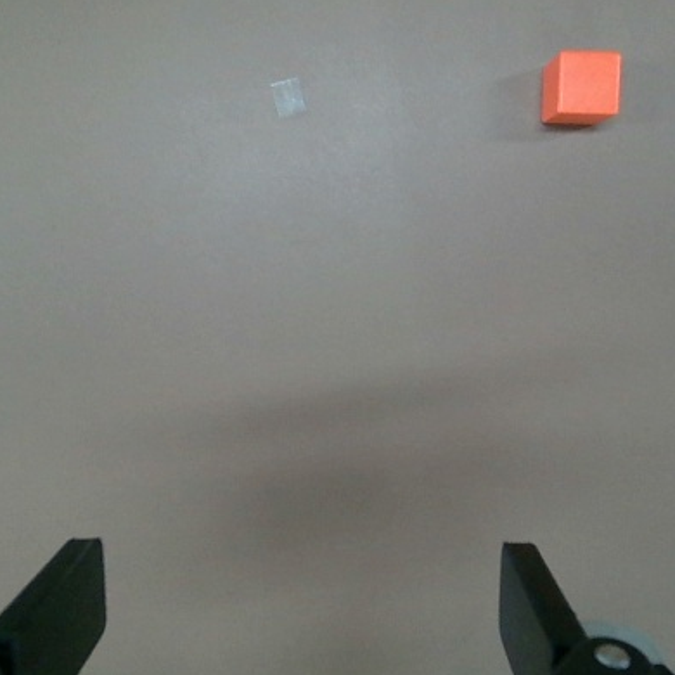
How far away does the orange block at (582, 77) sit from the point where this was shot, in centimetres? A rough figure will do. 53
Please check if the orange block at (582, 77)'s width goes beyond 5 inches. no
